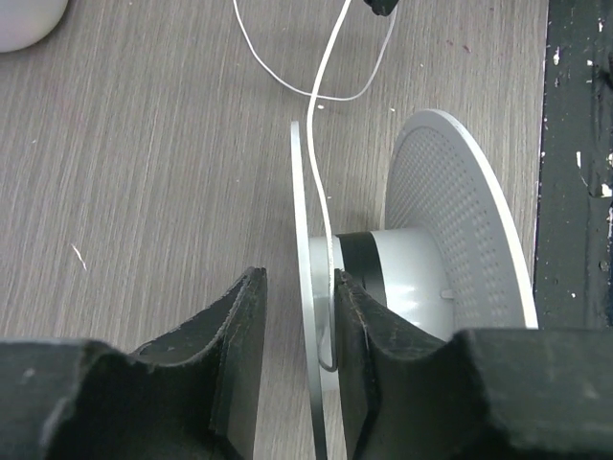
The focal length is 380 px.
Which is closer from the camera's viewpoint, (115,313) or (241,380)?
(241,380)

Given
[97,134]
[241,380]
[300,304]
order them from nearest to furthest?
[241,380] < [300,304] < [97,134]

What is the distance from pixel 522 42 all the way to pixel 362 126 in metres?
0.164

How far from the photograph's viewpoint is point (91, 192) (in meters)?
0.320

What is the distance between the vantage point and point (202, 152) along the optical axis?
1.057ft

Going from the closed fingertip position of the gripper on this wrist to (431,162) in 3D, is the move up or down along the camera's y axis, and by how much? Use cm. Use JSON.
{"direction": "up", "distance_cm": 5.1}

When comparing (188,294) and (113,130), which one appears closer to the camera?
(188,294)

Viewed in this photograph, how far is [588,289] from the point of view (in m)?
0.298

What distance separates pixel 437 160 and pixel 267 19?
0.251 metres

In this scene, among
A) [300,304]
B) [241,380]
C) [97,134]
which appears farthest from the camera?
[97,134]

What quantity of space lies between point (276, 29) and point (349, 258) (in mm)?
258

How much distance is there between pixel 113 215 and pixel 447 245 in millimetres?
272

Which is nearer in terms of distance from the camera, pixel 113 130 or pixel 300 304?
pixel 300 304

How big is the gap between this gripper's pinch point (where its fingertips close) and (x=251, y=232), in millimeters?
169

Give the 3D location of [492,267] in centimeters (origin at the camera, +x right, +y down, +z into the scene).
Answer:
(6.6, 1.3, 13.4)

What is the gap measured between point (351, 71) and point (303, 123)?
0.211ft

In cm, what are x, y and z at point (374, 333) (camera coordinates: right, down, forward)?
(1.5, 2.3, 8.3)

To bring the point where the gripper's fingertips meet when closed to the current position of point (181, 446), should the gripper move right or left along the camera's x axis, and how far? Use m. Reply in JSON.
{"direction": "left", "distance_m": 0.017}

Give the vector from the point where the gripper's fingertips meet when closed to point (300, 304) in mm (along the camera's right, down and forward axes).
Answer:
(-2, 40, 153)

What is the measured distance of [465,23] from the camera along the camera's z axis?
334 millimetres

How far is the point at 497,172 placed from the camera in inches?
12.37

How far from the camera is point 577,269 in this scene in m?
0.300

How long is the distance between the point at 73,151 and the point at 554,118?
0.417 meters

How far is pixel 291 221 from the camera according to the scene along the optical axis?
0.312 meters

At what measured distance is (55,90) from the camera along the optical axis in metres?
0.333

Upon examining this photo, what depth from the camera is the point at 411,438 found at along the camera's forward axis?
56 millimetres

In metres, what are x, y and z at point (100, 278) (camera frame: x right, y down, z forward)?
(-0.172, 0.038, 0.309)
